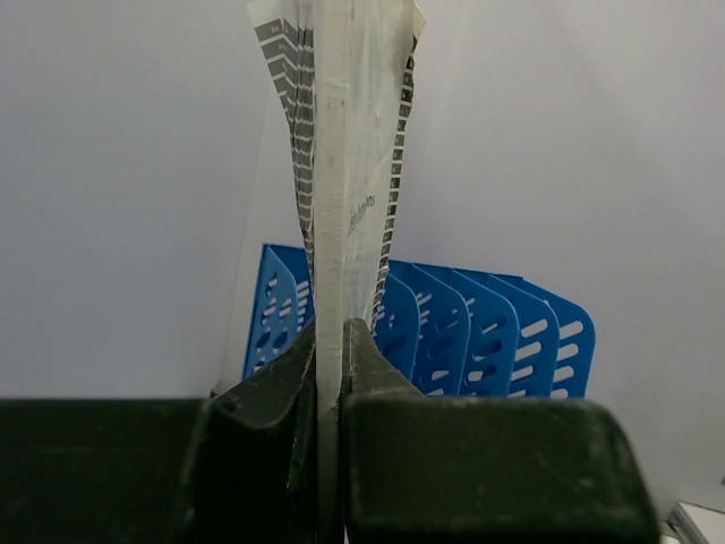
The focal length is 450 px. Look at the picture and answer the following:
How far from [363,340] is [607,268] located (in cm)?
62.2

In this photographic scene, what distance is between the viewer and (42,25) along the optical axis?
0.34 meters

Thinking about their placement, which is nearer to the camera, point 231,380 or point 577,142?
point 577,142

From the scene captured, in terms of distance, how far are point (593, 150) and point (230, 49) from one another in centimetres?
49.1

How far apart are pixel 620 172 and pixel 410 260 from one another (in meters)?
0.31

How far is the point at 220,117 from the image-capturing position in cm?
55.5

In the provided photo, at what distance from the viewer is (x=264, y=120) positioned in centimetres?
66.3

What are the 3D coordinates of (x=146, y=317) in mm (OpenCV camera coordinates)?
(-239, 48, 511)

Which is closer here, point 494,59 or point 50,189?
point 50,189

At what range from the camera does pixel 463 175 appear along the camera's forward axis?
2.066 ft

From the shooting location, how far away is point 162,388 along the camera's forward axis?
575 mm

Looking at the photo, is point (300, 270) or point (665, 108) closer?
point (300, 270)

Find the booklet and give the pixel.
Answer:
(348,169)

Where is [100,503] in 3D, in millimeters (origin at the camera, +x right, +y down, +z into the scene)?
(-17, 15, 30)

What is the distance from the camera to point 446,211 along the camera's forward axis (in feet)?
2.11

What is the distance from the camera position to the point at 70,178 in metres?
0.38

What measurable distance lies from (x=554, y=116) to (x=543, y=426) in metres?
0.66

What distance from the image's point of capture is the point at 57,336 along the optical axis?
406 millimetres
